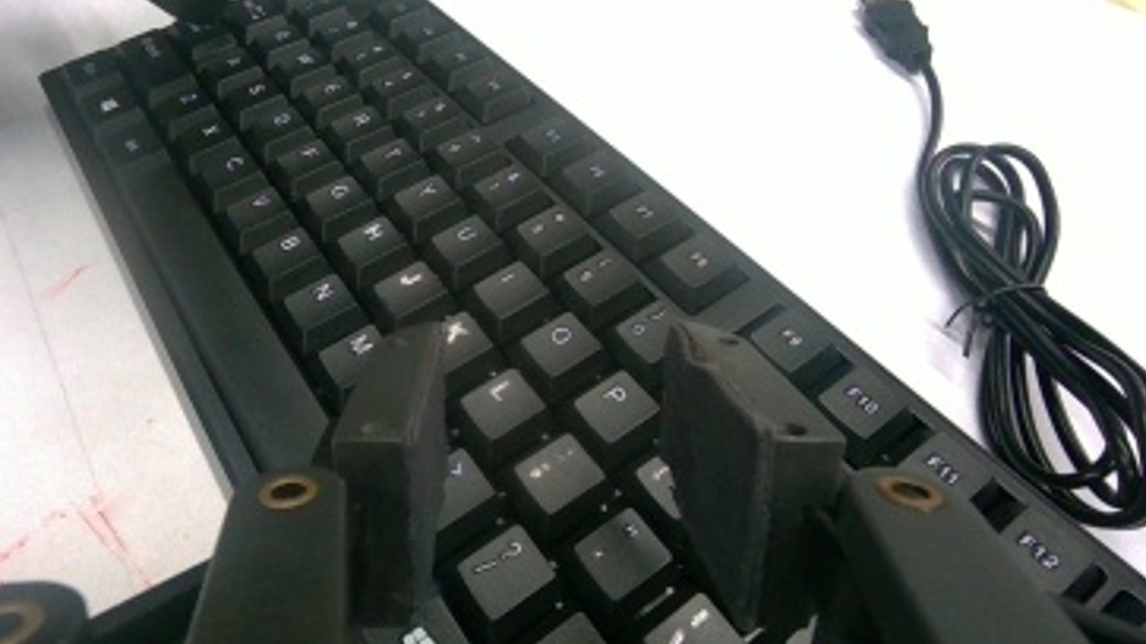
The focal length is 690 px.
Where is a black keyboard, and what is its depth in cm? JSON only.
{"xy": [355, 190], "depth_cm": 18.1}
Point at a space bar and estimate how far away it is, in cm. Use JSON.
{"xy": [257, 377], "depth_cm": 15.2}
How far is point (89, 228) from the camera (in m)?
0.204
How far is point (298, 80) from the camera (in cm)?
21.2
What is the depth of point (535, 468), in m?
0.133
